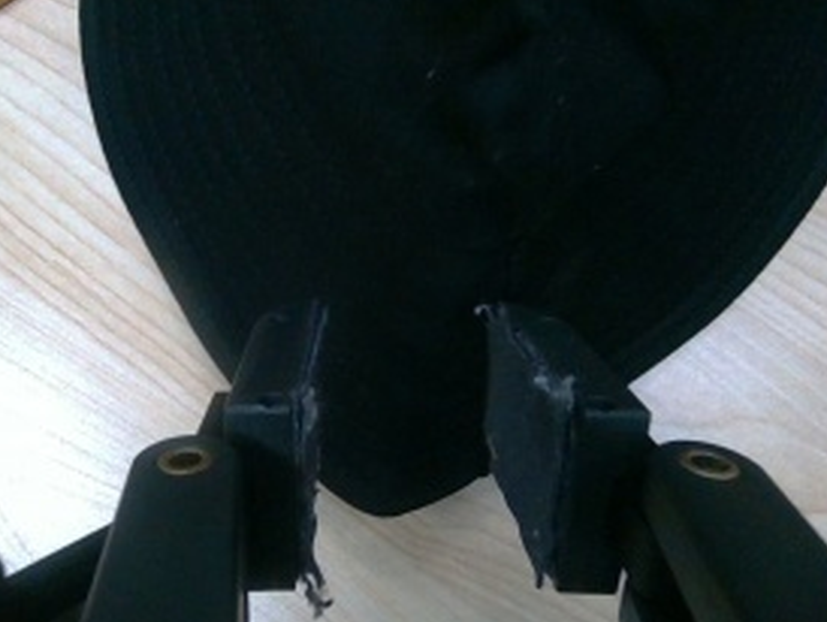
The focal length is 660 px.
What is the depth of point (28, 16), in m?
0.20
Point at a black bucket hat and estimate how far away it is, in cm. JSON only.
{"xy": [415, 143], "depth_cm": 17.3}
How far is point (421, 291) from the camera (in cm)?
17.2
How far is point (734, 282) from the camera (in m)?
0.18
